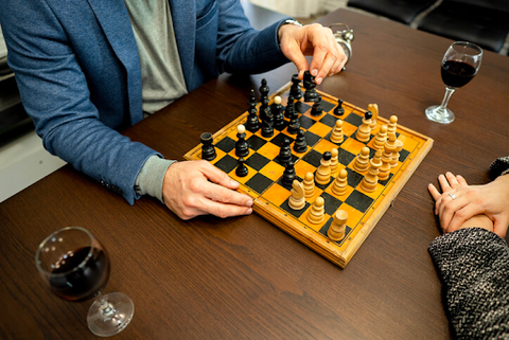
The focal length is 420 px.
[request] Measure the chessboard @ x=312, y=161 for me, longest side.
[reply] Approximately 0.393 m.
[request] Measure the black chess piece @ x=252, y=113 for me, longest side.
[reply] Approximately 0.090 m.
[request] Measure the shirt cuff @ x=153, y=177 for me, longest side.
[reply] Approximately 0.071 m.
